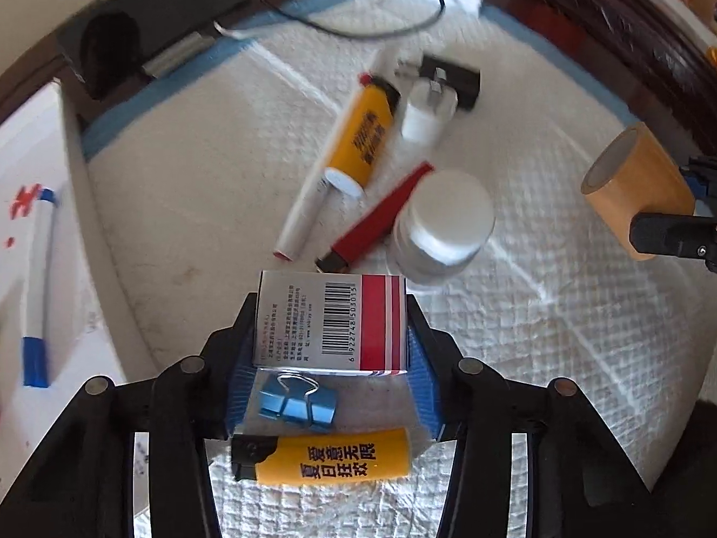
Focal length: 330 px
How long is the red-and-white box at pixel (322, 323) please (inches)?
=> 1.9
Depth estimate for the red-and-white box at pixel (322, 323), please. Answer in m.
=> 0.100
